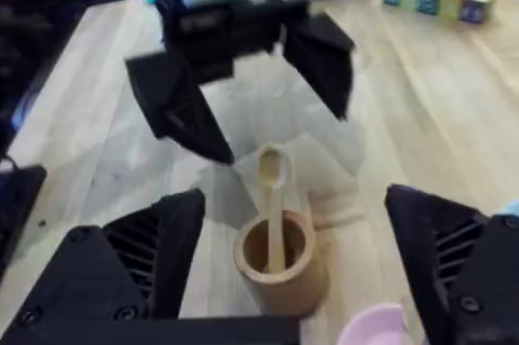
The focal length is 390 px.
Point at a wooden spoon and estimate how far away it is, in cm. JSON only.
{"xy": [274, 199], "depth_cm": 28.2}
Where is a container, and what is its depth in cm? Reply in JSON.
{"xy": [290, 289], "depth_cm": 26.1}
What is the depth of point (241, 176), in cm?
39.6
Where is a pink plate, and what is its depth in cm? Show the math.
Location: (376, 339)
Endpoints: (341, 334), (406, 334)
Size in the image = 406 - 341 = 65 px
Physical size ≈ 4.4 cm
Distance from the camera = focal length · physical size / size in the image = 390 · 4.4 / 65 = 26.4 cm
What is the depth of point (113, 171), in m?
0.434
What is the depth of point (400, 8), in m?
0.566
